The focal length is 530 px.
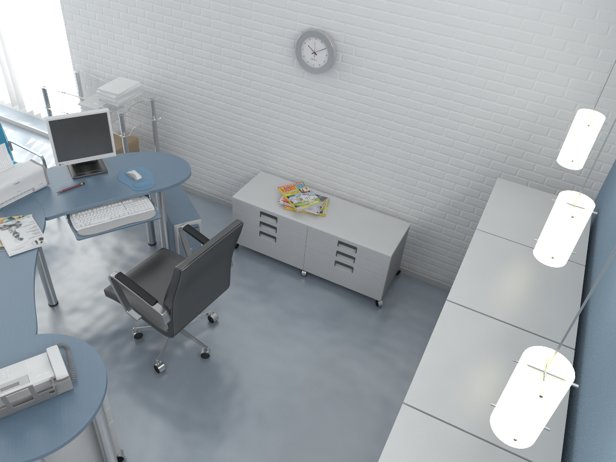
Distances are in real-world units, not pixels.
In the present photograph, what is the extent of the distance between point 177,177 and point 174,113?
40.9 inches

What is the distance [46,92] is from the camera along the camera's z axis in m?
4.25

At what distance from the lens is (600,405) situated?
1.65 metres

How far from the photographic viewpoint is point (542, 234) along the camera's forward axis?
192 centimetres

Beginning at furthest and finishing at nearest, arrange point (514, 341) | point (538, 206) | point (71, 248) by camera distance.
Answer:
point (71, 248) > point (538, 206) > point (514, 341)

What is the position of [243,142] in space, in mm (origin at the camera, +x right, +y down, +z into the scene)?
(-500, -688, 4164)

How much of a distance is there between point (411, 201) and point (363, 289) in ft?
2.32

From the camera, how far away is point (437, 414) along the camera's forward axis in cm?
181

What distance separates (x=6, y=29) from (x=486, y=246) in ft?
15.0

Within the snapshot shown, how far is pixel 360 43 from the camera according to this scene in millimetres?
3309

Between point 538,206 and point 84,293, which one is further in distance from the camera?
point 84,293

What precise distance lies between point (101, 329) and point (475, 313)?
237 centimetres

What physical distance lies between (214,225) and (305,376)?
5.30 feet

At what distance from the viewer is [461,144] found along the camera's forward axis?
11.0ft

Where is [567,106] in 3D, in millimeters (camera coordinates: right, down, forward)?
(1440, -692, 2959)

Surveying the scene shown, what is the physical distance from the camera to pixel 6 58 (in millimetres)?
4968

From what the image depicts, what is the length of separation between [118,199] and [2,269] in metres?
0.79

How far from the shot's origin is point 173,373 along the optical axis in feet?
10.5

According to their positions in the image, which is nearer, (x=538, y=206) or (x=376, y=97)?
(x=538, y=206)

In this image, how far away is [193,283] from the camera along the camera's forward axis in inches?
111

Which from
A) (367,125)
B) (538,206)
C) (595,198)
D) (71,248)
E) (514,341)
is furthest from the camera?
(71,248)

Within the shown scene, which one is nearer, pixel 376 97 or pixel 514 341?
pixel 514 341

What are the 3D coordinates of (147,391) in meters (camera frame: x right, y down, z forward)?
(-0.93, 0.93, 3.10)
